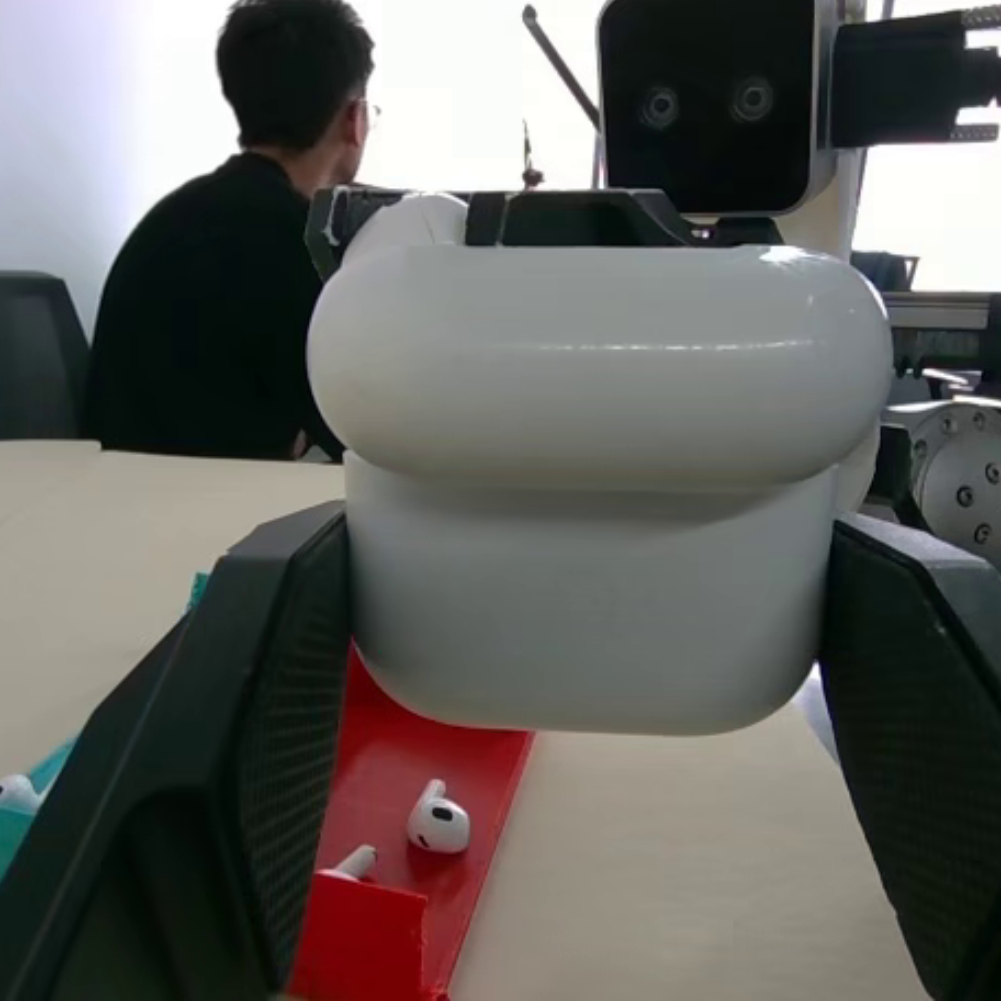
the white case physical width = 4.8cm
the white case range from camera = 8.3cm
